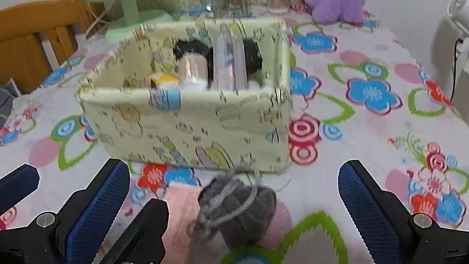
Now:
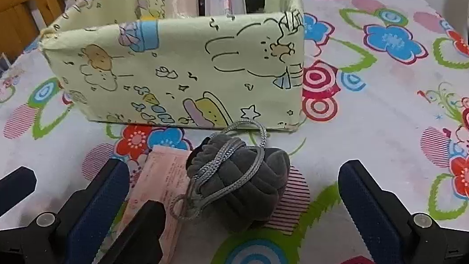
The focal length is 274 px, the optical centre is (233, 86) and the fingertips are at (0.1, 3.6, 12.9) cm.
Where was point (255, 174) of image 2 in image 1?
[250, 205]
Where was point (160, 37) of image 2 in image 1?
[182, 103]
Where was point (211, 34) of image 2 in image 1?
[221, 104]
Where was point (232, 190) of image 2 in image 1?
[233, 216]
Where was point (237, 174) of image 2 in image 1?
[237, 204]
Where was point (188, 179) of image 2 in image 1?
[199, 208]
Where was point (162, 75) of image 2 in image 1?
[181, 129]
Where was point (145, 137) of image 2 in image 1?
[161, 174]
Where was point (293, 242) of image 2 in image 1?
[278, 256]
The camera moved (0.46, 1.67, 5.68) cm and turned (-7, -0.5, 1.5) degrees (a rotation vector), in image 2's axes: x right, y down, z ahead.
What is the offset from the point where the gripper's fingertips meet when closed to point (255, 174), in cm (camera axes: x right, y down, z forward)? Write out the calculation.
Match in image 1: (250, 205)
Lens distortion: small
Without the rotation = (250, 205) rotated by (7, 0.5, -1.5) degrees = (254, 167)
Disparity in y = 167 − 174 = -7 px, too small to triangulate
Estimated depth ≈ 14.0 cm
Right of the camera = (x − centre x) × depth / focal length = (255 − 233) × 14.0 / 274 = 1.1 cm
Down from the camera = (y − centre y) × depth / focal length = (174 − 86) × 14.0 / 274 = 4.5 cm
Offset = (right, down, depth) − fingertips = (1.1, 4.5, 14.0) − (0.1, 3.6, 12.9) = (1.0, 0.9, 1.1) cm
Between the fingers? maybe
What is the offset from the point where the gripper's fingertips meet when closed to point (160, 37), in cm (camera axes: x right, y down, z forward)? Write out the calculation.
Match in image 1: (182, 103)
Lens distortion: small
Without the rotation = (182, 103) rotated by (7, 0.5, -1.5) degrees = (185, 71)
Disparity in y = 71 − 37 = 34 px
Pixels from centre = 71 − 86 = -15 px
Depth = (focal length × move down − pixels from centre × move ahead) / disparity = (274 × 1.67 − (-15) × 5.68) / 34 = (457.58 − (-85.2)) / 34 = 542.78 / 34 = 16.0 cm
Right of the camera ≈ -4.4 cm
Down from the camera ≈ -3.0 cm
Offset = (right, down, depth) − fingertips = (-4.4, -3.0, 16.0) − (0.1, 3.6, 12.9) = (-4.5, -6.6, 3.1) cm
Between the fingers? no
